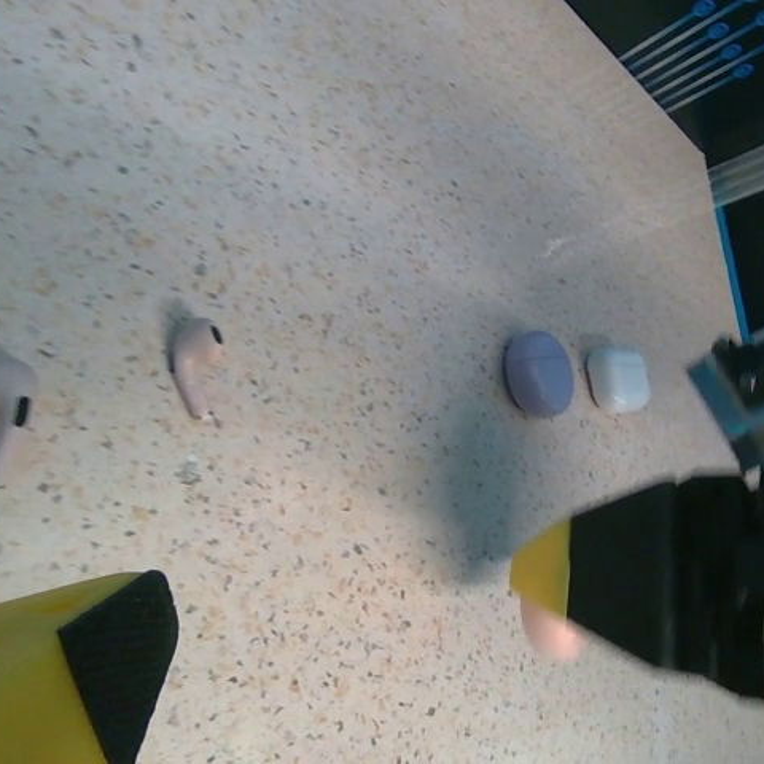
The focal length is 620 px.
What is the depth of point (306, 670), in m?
0.212
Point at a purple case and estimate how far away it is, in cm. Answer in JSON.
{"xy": [538, 373], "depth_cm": 33.0}
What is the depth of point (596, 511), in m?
0.209
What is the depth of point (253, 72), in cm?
25.4
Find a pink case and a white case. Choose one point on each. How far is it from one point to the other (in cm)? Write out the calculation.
Pink case: pixel (554, 634), depth ≈ 22.9 cm
White case: pixel (618, 379), depth ≈ 40.1 cm
Difference in the image plane ≈ 11.6 cm
Depth difference = 40.1 - 22.9 = 17.2 cm
Distance = √(difference in the image plane² + depth difference²) = √(11.6² + 17.2²) = 20.7 cm
